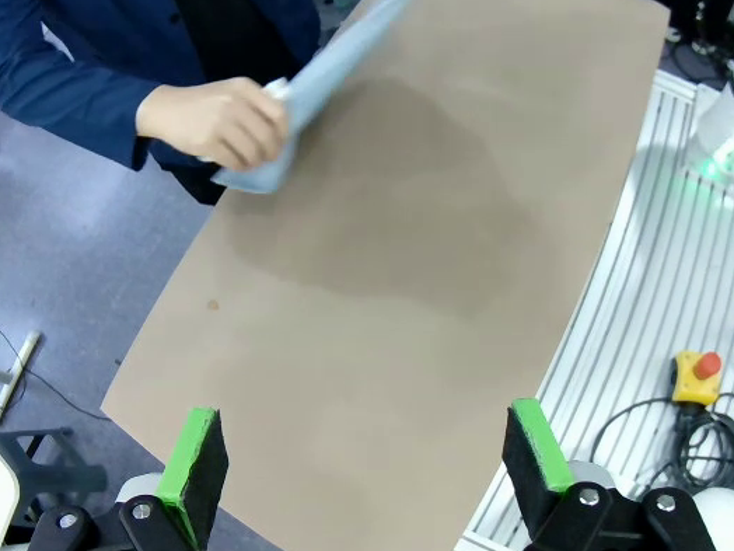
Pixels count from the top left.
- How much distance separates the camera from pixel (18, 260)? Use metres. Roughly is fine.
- Roughly 2.09 metres
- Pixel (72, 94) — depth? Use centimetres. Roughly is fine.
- Roughly 53 centimetres
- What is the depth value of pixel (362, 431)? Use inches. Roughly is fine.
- Roughly 27 inches
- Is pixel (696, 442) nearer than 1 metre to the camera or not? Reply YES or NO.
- YES
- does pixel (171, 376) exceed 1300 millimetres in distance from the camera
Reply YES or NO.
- NO
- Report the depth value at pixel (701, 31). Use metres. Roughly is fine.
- Roughly 1.59 metres
